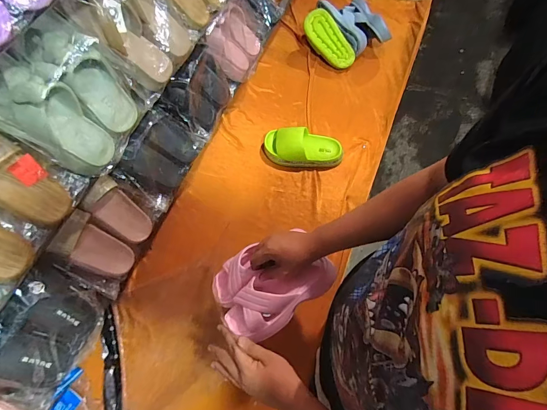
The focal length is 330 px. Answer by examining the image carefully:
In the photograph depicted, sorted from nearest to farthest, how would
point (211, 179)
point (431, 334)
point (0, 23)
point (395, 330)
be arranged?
point (431, 334), point (395, 330), point (0, 23), point (211, 179)

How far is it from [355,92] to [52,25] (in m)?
0.85

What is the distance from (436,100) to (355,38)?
0.98 m

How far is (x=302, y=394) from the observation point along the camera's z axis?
50.7cm

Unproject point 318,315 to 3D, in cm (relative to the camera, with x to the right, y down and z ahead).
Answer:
(10.8, 26.2, 79.2)

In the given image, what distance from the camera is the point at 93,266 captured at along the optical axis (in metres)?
0.71

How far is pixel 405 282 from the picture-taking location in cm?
29.4

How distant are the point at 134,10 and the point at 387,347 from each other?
2.254 feet

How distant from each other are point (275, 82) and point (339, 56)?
240mm

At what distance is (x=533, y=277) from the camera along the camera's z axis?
18.3 cm

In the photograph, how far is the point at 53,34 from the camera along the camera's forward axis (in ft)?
1.68

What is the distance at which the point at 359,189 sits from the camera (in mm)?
936

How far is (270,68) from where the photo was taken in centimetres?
114.7

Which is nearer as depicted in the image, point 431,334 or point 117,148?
point 431,334

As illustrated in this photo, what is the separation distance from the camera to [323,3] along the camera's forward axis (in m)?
1.15

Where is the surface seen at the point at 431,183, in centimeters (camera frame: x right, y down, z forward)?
(24.9, -3.4, 50.9)

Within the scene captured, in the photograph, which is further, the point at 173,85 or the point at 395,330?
the point at 173,85

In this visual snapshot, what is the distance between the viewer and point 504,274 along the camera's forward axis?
19.9cm

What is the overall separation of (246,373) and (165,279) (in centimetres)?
40.3

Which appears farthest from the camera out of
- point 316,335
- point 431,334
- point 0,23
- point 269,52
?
point 269,52

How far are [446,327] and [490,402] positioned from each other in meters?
0.05

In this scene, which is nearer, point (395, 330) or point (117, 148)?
point (395, 330)

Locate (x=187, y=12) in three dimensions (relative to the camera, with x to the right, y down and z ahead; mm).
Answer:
(-191, -431, 727)
